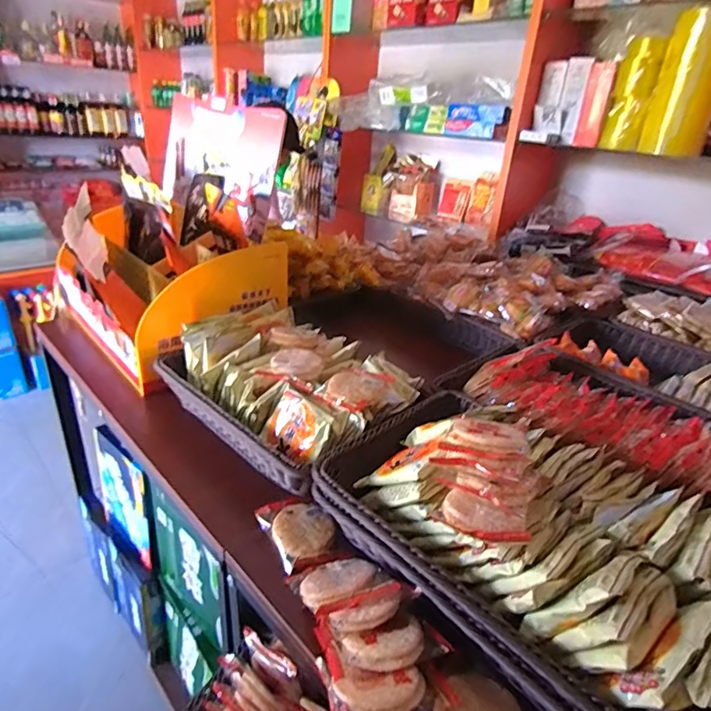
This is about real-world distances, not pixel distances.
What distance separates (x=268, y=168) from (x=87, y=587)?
4.480ft

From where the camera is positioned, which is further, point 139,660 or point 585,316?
point 139,660

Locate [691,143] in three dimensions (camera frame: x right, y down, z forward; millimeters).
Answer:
(895, -565, 1274)

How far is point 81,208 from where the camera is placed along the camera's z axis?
1.024 m

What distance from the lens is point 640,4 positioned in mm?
1292

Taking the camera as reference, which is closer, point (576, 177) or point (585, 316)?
point (585, 316)

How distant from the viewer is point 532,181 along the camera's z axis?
1651 mm

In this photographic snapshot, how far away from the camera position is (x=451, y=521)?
1.443 ft

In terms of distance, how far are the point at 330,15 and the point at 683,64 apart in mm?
1424

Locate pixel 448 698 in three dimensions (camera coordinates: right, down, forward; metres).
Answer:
(0.079, 0.293, 0.408)

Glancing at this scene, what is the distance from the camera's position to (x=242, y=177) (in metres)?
0.990

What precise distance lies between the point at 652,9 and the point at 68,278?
163.3 centimetres

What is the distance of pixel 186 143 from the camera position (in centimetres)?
113.9

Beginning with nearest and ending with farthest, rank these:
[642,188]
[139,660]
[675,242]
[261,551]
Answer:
[261,551] < [139,660] < [675,242] < [642,188]

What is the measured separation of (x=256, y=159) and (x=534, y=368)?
0.660 metres

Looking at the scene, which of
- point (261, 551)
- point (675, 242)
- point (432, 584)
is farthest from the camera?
point (675, 242)

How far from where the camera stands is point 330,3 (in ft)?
6.668

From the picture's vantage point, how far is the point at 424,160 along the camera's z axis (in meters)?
2.129

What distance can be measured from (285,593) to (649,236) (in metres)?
1.571

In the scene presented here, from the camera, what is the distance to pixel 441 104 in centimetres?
172.7

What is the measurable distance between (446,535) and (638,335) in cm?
83.7

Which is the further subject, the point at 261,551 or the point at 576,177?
the point at 576,177

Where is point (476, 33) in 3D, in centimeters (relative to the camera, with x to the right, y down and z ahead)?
(48.7, -129.6, 192.6)
